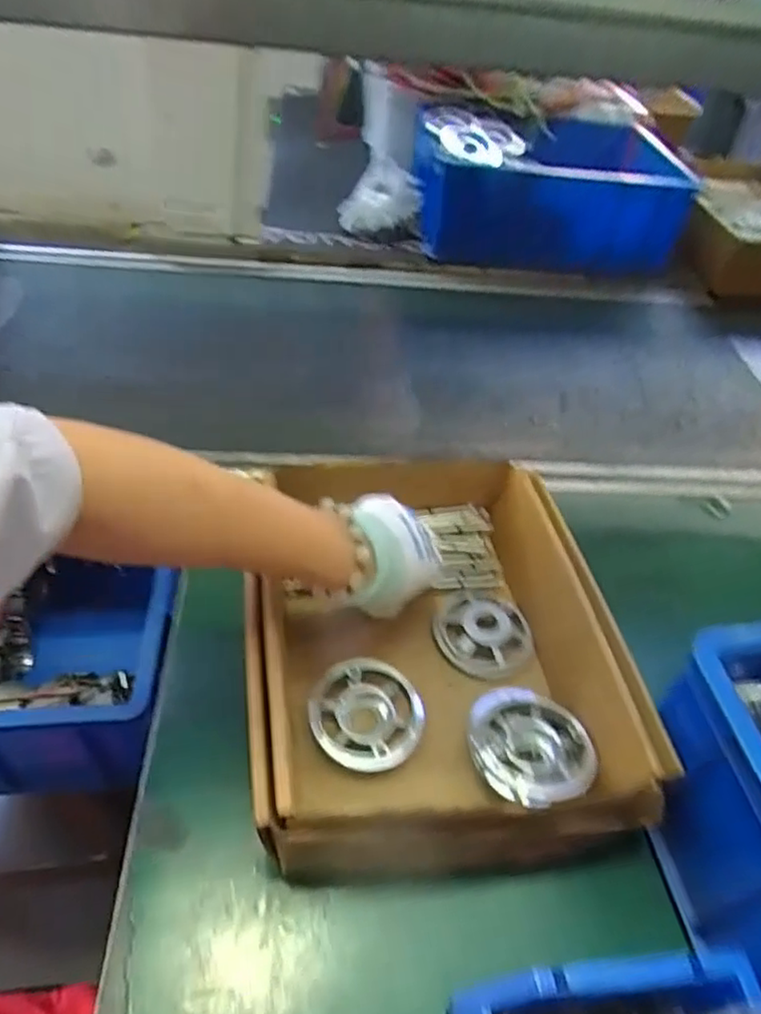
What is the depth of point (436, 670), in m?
0.44
